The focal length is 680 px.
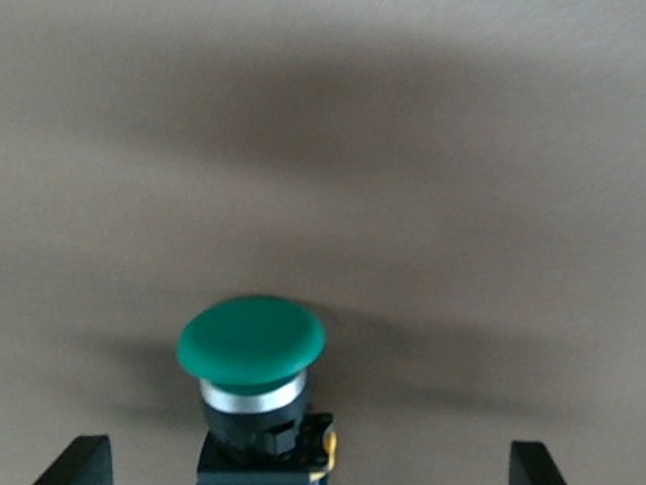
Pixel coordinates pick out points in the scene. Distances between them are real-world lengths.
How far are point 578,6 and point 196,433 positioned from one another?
0.171 metres

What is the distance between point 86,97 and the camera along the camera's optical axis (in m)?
0.188

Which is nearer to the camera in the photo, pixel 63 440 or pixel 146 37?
pixel 146 37

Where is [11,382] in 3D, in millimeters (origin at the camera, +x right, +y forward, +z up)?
(-98, 220, -44)

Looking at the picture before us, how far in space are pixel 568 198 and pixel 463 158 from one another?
0.105 feet

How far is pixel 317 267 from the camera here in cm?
20.0

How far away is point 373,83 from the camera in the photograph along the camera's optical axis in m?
0.181

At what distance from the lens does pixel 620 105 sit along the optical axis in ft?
0.582

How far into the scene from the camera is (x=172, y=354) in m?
0.213

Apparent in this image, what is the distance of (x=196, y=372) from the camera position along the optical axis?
177 mm

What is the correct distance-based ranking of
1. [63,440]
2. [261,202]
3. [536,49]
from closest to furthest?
[536,49] → [261,202] → [63,440]

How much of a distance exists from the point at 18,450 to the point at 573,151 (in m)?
0.198

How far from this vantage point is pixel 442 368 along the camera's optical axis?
0.681 feet

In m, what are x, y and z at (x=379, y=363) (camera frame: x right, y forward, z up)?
(0.017, 0.209, -0.037)

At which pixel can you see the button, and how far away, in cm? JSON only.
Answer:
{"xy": [256, 436], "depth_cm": 18.4}

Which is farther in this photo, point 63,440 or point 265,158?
point 63,440

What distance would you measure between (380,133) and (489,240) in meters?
0.044

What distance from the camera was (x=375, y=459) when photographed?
0.220m
